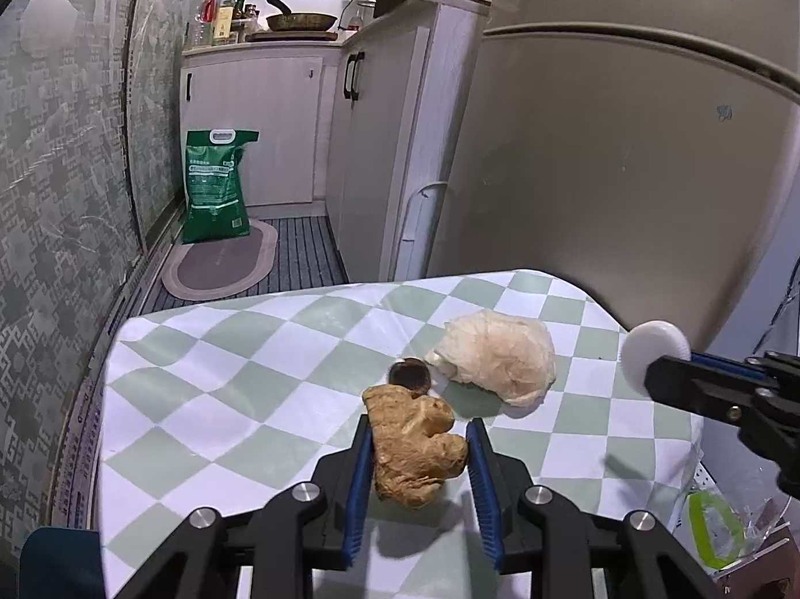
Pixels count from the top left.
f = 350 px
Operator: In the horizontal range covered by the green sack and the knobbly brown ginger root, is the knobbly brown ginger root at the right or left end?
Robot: right
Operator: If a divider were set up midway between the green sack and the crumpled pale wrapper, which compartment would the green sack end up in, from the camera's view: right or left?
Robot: left
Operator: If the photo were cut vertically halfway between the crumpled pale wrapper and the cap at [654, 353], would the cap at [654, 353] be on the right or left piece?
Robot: right
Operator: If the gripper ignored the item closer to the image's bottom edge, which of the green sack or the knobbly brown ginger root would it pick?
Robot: the green sack
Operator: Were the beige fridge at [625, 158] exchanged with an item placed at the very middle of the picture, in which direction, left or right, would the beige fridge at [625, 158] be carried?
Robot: left
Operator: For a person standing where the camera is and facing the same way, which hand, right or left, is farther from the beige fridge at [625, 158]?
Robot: left
